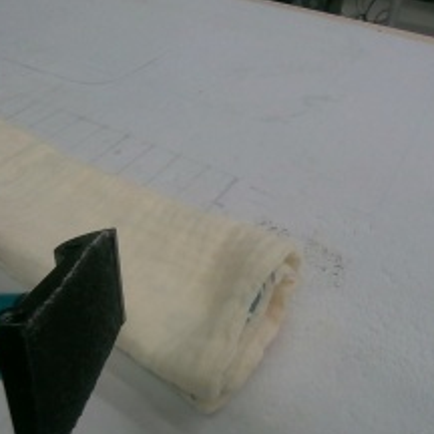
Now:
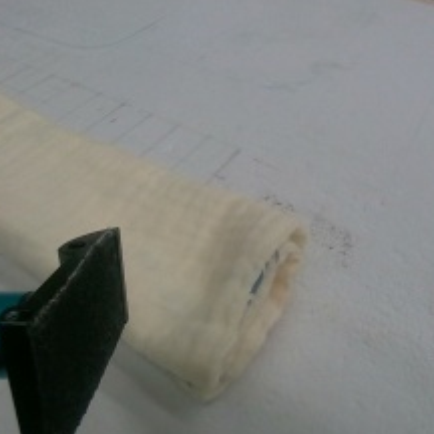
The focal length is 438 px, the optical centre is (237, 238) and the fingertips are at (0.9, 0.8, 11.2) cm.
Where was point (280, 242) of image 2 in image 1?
[276, 264]
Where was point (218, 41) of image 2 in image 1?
[214, 76]
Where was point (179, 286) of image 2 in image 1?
[184, 306]
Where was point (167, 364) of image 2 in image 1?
[172, 378]
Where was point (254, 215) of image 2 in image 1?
[252, 240]
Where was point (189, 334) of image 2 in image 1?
[193, 350]
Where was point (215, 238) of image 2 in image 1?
[217, 262]
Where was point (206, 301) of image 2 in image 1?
[208, 320]
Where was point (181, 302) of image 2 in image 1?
[185, 321]
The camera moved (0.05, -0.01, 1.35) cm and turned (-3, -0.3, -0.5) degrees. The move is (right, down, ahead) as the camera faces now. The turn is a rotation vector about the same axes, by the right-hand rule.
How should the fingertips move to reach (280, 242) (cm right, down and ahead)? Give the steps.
In image 1: (276, 264)
Lens distortion: small
Corrected for the turn = (276, 264) rotated by (3, 0.3, 0.5) degrees = (278, 241)
Shift in x = 278 − 280 = -2 px, too small to triangulate
Depth ≈ 15.1 cm
Right of the camera = (x − centre x) × depth / focal length = (280 − 237) × 15.1 / 438 = 1.5 cm
Down from the camera = (y − centre y) × depth / focal length = (242 − 238) × 15.1 / 438 = 0.1 cm
From the fingertips = (right, down, depth) − fingertips = (1.5, 0.1, 15.1) − (0.9, 0.8, 11.2) = (0.6, -0.7, 3.9) cm
Between the fingers? no
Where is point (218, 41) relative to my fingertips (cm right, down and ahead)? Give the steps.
In image 1: (214, 76)
Lens distortion: small
Corrected for the turn = (214, 76) rotated by (3, 0.3, 0.5) degrees = (217, 49)
Shift in y = 49 − 41 = 8 px, too small to triangulate
Depth ≈ 30.5 cm
Right of the camera = (x − centre x) × depth / focal length = (218 − 237) × 30.5 / 438 = -1.3 cm
Down from the camera = (y − centre y) × depth / focal length = (41 − 238) × 30.5 / 438 = -13.7 cm
From the fingertips = (right, down, depth) − fingertips = (-1.3, -13.7, 30.5) − (0.9, 0.8, 11.2) = (-2.2, -14.5, 19.3) cm
Between the fingers? no
